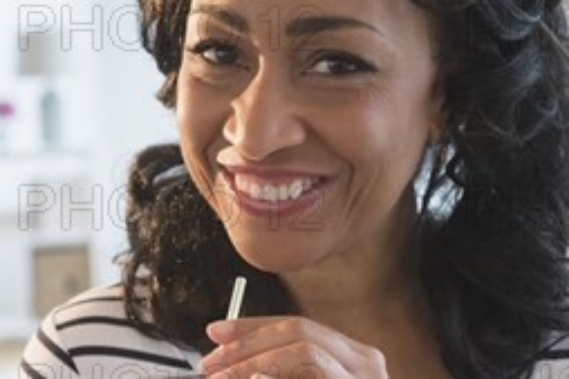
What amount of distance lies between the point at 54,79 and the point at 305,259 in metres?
6.00

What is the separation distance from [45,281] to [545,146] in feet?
17.5

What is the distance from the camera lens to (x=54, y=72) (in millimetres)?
6501

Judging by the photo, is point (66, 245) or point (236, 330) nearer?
point (236, 330)

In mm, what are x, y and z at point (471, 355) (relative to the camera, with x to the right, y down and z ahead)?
(162, 144, 1248)

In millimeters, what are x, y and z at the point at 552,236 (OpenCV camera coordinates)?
(247, 44, 1335)

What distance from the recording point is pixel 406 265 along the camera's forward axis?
1336mm

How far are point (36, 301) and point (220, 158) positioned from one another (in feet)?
18.1

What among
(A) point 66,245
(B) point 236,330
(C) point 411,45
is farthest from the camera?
(A) point 66,245

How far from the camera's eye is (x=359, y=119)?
43.9 inches

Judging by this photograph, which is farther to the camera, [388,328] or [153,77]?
[153,77]

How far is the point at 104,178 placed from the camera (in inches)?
277

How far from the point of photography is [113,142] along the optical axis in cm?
732

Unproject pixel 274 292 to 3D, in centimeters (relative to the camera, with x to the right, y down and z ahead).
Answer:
(-1, 9, 132)

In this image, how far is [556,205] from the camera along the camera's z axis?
134 centimetres

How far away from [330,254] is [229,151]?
0.41 feet

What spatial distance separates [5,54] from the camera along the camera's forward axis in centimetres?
724

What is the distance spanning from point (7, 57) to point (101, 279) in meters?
1.33

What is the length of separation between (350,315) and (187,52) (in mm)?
299

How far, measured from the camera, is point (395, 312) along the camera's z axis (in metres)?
1.32

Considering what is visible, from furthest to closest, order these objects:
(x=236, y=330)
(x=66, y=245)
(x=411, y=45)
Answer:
(x=66, y=245)
(x=411, y=45)
(x=236, y=330)

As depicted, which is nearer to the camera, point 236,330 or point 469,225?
point 236,330

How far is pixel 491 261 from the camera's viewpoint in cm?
131
